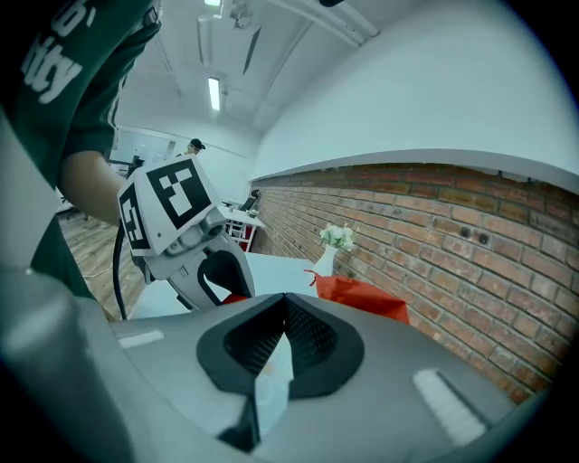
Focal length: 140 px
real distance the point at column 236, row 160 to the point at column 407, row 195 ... 4.15 m
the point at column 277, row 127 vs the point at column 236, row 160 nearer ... the point at column 277, row 127
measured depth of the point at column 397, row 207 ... 0.51 m
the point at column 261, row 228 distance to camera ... 2.15 m
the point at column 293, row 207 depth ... 1.38 m
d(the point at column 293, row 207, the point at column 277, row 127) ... 2.09 m
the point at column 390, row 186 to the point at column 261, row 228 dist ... 1.85 m
